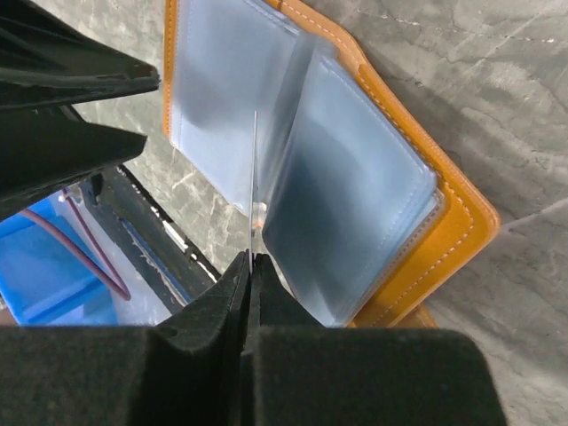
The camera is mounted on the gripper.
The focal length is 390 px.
What's the length of the vector from the spot at pixel (12, 252) to the blue-grey sleeves at (348, 204) (centimeters)? -> Roughly 52.7 centimeters in a straight line.
Is it the spot at pixel (425, 179) or the blue-grey sleeves at (348, 204) that's closer to the camera? -> The spot at pixel (425, 179) is closer.
How far does the spot at pixel (40, 266) lie from the point of view of this shot (centimeters)? -> Around 48.8 centimeters.
In terms of distance from the camera, does the spot at pixel (12, 252) exceed the spot at pixel (358, 80)? -> yes
Compared with the spot at pixel (244, 128), is the spot at pixel (317, 61) closer to the camera? -> yes
How distant is the spot at pixel (425, 179) from the spot at pixel (40, 266) (centimeters)? -> Around 52.8 centimeters.
